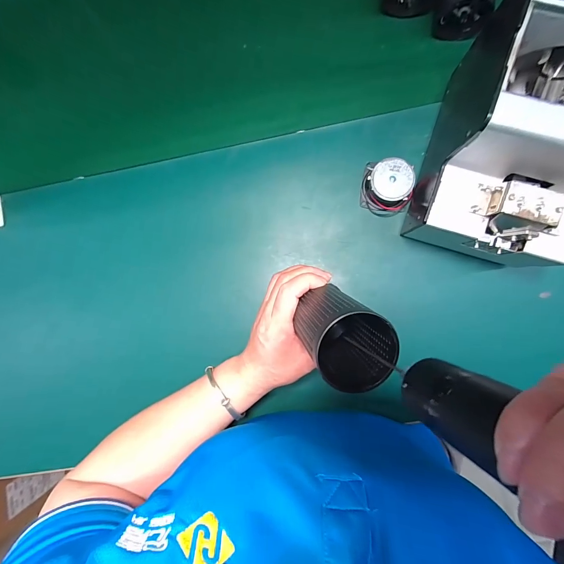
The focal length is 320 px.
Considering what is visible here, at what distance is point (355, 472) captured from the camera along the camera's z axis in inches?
8.31

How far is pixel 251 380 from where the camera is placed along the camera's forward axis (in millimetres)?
292

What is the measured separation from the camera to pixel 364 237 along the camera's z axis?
35.7 centimetres

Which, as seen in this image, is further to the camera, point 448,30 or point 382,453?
point 448,30

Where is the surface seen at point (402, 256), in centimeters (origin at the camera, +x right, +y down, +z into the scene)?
(13.4, -2.8, 35.2)

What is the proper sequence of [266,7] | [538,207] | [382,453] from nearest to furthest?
[382,453]
[538,207]
[266,7]

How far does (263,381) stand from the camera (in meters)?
0.292

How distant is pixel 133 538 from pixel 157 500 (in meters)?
0.026

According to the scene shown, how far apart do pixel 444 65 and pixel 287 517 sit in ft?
1.477

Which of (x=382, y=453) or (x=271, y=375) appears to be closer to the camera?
(x=382, y=453)

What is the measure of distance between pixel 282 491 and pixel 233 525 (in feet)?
0.115

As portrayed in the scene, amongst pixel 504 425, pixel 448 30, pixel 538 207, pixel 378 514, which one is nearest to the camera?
pixel 504 425

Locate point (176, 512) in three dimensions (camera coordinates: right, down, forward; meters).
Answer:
(-0.062, 0.136, 0.187)

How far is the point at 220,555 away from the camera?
170 millimetres

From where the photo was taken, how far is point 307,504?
0.637 feet

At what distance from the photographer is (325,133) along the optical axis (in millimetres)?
360

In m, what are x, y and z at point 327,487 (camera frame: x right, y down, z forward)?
(0.029, 0.132, 0.204)

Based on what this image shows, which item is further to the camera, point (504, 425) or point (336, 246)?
point (336, 246)

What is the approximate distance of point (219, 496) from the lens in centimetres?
20.0

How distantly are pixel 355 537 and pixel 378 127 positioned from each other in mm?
365

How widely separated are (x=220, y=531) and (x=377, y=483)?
0.323 ft

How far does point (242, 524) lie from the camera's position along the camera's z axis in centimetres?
18.5

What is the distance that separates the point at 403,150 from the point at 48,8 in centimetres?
66.7
